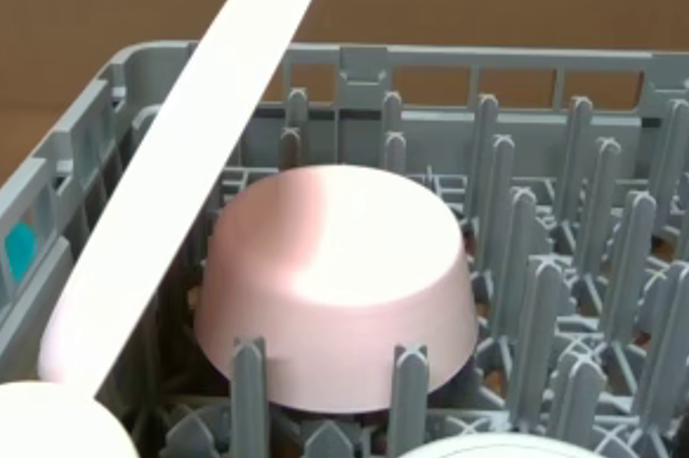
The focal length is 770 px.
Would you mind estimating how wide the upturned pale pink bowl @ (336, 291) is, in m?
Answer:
About 0.105 meters.
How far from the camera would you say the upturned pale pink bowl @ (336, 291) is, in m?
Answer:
Roughly 0.266 meters.
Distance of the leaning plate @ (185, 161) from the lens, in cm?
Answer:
Estimated at 22.8 centimeters.
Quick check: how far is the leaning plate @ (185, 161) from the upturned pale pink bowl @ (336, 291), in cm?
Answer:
Looks like 7.5 centimeters.
